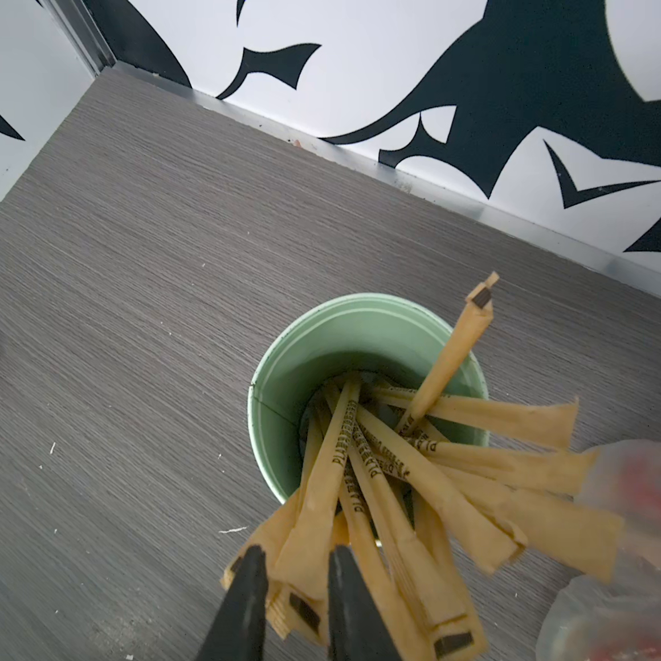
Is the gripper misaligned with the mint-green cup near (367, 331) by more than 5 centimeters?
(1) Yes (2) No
(2)
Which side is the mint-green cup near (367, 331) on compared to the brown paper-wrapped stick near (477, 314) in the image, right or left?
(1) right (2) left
(2)
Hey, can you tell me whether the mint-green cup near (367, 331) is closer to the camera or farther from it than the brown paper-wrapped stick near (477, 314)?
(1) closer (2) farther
(2)
